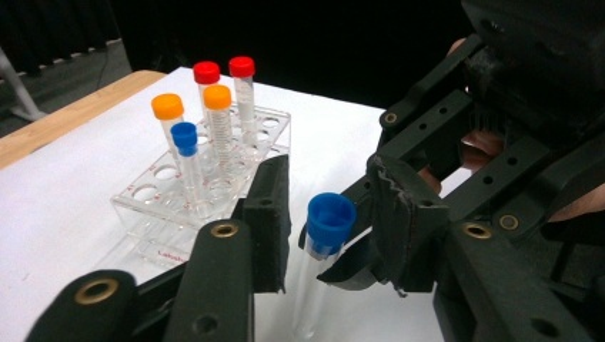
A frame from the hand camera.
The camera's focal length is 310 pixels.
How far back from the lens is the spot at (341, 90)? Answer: About 941 mm
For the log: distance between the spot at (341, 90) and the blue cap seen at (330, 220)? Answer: About 876 mm
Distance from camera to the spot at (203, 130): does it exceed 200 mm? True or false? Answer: True
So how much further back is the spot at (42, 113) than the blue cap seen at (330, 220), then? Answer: About 1361 mm
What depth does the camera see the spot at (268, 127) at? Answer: About 295 mm
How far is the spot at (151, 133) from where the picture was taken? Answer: About 400 mm
